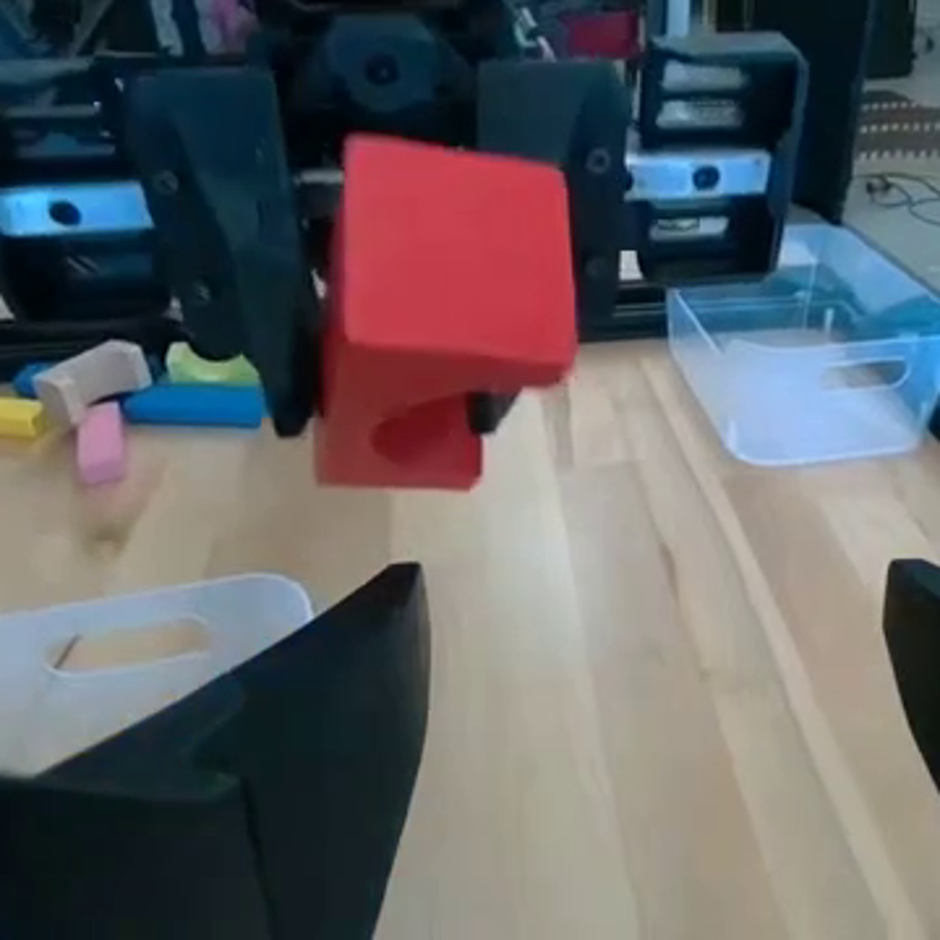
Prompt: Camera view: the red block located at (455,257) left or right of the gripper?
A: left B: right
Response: A

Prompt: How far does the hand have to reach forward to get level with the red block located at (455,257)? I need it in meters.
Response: 0.013 m.

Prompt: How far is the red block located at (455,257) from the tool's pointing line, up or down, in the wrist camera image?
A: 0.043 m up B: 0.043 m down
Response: A

